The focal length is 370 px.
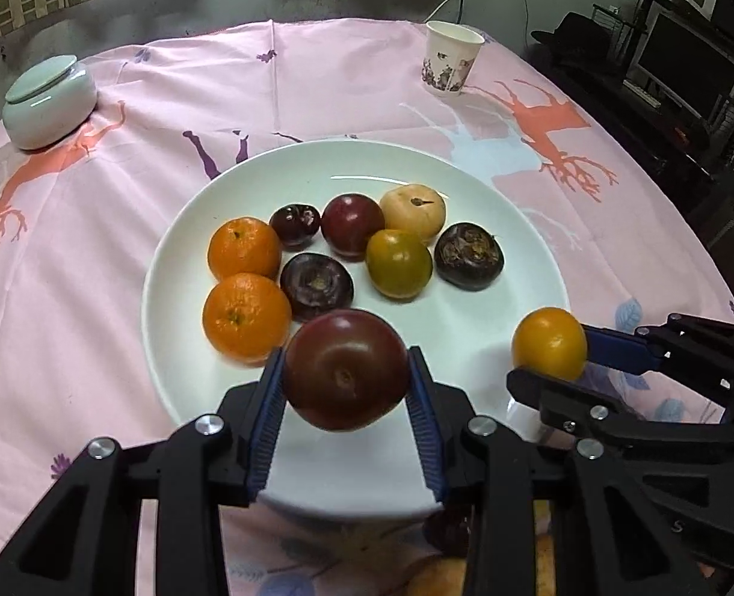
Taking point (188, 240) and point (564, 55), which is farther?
point (564, 55)

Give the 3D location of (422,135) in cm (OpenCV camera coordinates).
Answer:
(5.8, -16.1, 34.3)

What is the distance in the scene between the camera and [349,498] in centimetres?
15.1

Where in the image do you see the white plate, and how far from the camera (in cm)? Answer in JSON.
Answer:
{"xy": [519, 217], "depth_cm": 24.7}

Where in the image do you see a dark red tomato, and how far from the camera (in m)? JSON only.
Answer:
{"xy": [346, 368], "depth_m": 0.102}

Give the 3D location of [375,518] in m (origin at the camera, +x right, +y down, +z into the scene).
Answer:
(0.005, 0.096, 0.141)

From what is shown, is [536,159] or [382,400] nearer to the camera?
[382,400]

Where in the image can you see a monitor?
(687, 61)

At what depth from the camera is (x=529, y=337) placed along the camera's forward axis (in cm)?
15.4

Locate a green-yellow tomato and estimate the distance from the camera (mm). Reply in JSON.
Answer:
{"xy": [399, 263], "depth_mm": 207}

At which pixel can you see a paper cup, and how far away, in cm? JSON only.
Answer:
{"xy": [451, 58], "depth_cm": 34.9}

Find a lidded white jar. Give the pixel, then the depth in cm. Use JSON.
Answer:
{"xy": [48, 100], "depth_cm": 25.3}

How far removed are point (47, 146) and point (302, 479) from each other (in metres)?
0.46

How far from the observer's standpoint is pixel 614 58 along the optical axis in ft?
2.88

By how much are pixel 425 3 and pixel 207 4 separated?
65.8 centimetres

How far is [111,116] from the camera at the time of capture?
1.057 feet

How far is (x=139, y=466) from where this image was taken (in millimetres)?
67

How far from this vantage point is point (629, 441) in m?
0.09

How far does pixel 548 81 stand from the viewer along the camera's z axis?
461mm

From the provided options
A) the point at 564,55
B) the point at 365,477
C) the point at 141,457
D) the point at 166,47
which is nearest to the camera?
the point at 141,457

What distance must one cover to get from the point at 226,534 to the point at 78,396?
0.12 meters

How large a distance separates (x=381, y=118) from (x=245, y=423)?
0.35m

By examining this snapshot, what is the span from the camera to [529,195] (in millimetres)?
306
